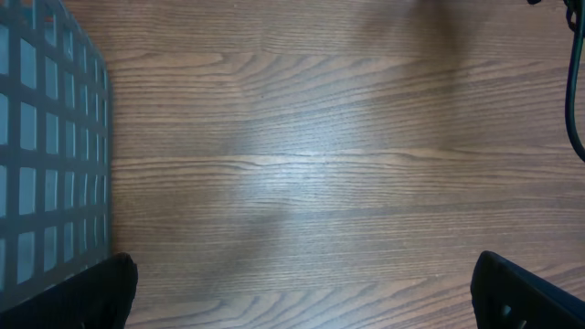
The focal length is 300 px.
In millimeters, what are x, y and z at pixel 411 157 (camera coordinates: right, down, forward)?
(150, -10, 378)

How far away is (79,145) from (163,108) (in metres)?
0.110

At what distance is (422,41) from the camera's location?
39.2 cm

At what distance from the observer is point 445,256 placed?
37.6 cm

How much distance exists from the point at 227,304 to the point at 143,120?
0.229m

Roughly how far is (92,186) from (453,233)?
1.347ft

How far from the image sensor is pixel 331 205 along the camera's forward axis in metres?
0.358

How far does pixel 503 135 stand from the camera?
0.400 meters

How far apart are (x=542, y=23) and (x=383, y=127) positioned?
0.963 feet

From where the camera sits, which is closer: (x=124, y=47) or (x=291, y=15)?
(x=124, y=47)

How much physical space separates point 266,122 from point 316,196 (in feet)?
0.350

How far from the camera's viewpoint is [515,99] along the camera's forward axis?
40.7 cm

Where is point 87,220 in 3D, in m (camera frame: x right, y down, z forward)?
(-0.179, 0.048, 0.254)

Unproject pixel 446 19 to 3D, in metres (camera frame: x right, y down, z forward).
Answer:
(0.207, -0.198, 0.400)

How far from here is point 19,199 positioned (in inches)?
6.47

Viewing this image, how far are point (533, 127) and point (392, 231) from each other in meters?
0.253

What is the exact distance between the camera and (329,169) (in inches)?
14.21

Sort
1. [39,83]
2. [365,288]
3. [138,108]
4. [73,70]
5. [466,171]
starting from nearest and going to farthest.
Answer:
[39,83], [73,70], [138,108], [365,288], [466,171]

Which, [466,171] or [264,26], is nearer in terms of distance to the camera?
[264,26]

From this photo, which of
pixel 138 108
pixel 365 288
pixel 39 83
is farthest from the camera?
pixel 365 288

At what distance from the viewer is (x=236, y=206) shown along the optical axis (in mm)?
342

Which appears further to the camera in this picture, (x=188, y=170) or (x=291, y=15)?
(x=291, y=15)

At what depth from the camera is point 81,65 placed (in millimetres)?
249
